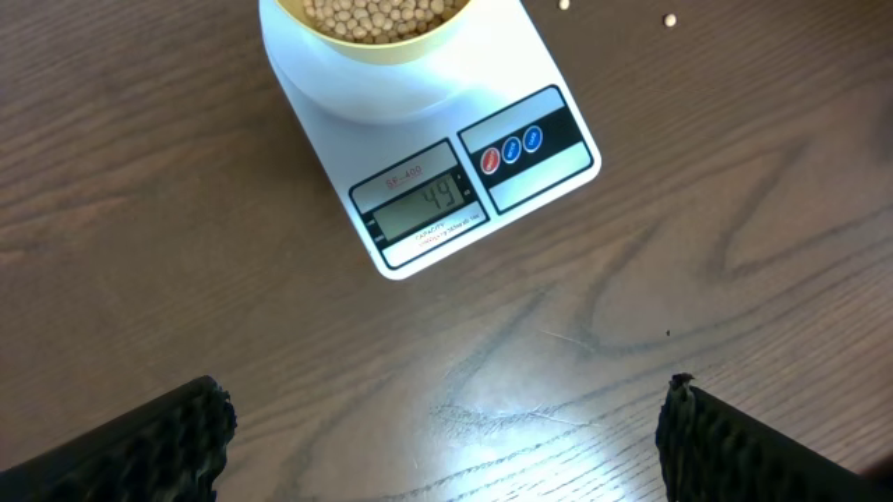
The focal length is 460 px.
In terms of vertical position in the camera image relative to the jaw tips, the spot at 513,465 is further down.
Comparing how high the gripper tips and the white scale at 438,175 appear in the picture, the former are lower.
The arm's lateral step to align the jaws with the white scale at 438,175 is 0.7 cm to the left.
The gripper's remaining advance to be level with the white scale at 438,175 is 19.1 cm.
